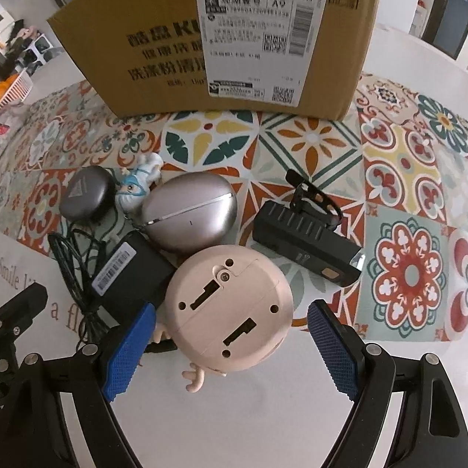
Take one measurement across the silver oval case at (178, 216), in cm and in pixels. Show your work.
Physical size: about 6.4 cm
Opposite edges: (143, 230), (235, 196)
Size in the image = sqrt((235 - 143)^2 + (230 - 196)^2) = 98 px
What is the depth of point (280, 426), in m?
0.121
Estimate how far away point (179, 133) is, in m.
0.191
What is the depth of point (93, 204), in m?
0.157
